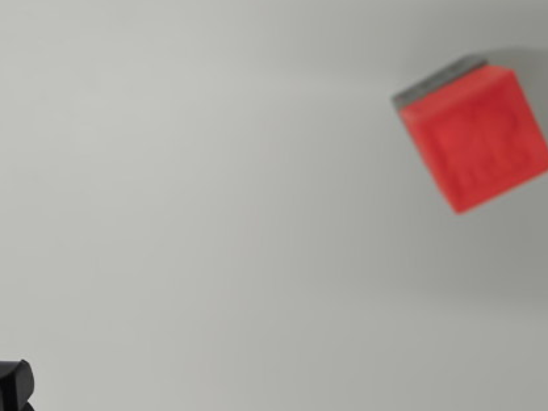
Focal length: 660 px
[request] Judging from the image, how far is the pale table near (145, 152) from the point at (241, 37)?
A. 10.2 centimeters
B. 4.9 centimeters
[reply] A.
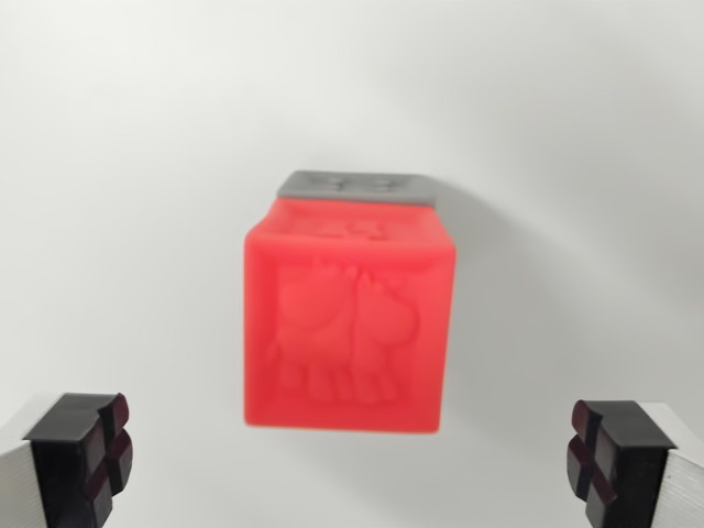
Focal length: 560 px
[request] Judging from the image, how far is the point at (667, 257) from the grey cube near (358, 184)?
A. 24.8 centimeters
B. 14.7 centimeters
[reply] B.
